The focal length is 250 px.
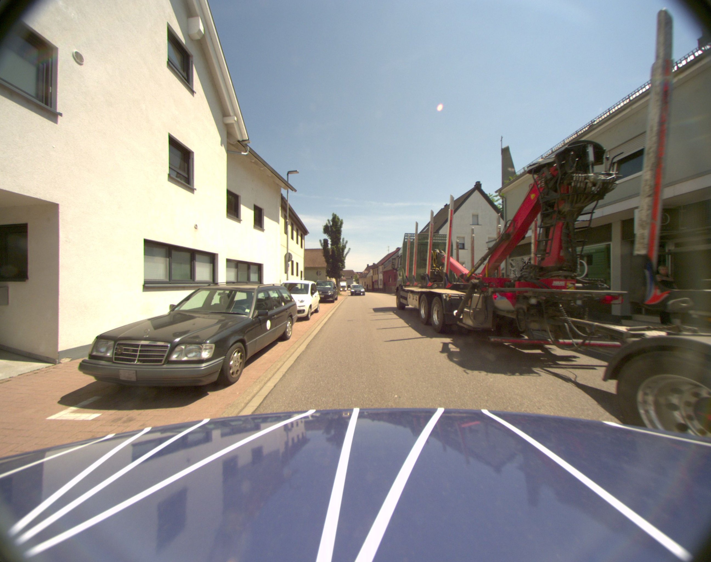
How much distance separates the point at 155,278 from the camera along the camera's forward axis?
6.33 meters

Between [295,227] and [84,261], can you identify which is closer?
[84,261]

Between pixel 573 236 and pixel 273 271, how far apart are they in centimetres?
1296

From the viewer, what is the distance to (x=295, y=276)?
19941 mm

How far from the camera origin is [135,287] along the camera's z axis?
18.3 feet

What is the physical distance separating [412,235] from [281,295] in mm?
6535

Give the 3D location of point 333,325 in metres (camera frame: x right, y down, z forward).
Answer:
(-0.87, 1.58, 9.47)

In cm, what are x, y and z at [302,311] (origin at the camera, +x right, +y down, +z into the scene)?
(-199, 101, 922)

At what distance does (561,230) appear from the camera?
5.81m

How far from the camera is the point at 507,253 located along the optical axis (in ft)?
19.3

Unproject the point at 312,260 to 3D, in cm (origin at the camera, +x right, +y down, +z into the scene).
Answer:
(-663, -347, 3690)

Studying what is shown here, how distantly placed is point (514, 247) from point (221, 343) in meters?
6.13

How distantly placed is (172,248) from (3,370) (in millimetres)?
3620

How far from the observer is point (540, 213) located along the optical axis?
16.9 feet

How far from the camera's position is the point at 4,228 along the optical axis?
423 centimetres

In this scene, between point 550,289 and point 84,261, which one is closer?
point 550,289

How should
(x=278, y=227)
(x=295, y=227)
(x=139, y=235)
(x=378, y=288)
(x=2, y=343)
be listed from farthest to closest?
(x=378, y=288), (x=295, y=227), (x=278, y=227), (x=139, y=235), (x=2, y=343)

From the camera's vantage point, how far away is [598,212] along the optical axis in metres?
3.94

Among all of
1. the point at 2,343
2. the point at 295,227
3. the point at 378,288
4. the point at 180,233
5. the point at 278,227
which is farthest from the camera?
the point at 378,288

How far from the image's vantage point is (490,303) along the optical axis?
4588 millimetres

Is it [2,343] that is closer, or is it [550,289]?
[550,289]

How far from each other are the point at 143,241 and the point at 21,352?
108 inches

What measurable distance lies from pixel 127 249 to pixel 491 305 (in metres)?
7.80
